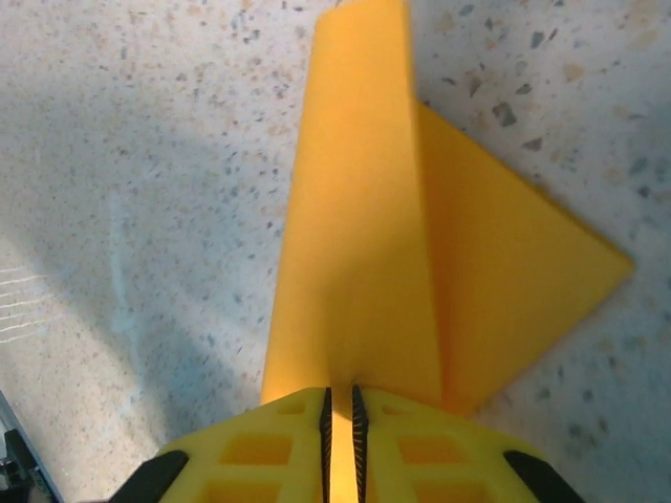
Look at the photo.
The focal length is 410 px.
[request] I need to know if the spot at x=46, y=89 is closer than 40 centimetres to the camera. Return a boolean.
[reply] true
[request] Tell me how far into the scene the raised ridge @ x=347, y=381 sits, measured from the camera.
[reply] 9.3 centimetres
[request] Check: the spot at x=291, y=66 nearer than 22 centimetres to camera? Return a boolean.
[reply] true
